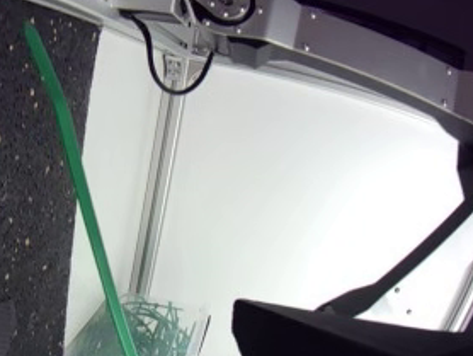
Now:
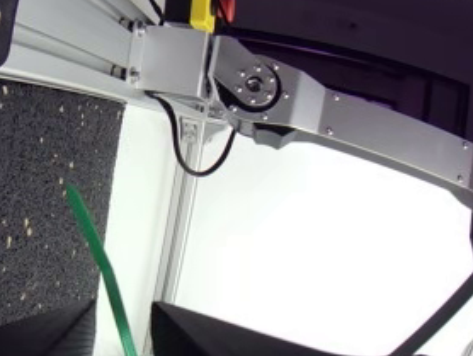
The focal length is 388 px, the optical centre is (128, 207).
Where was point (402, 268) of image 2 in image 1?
[391, 215]
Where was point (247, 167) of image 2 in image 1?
[233, 106]
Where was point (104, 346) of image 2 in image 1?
[82, 282]
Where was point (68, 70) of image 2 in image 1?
out of view
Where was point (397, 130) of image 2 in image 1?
[377, 50]
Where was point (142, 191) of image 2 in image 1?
[123, 122]
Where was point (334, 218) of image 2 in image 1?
[321, 160]
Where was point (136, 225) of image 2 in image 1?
[118, 157]
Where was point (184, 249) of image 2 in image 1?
[169, 188]
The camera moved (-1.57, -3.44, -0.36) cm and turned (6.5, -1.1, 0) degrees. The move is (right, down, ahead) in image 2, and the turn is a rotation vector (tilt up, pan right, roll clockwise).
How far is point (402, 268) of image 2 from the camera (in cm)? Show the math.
Same point in image 1: (391, 215)
Lens distortion: too large to triangulate
Estimated depth ~ 63.6 cm
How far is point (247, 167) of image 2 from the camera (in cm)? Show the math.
Same point in image 1: (233, 106)
Lens distortion: too large to triangulate
Estimated depth ~ 72.3 cm
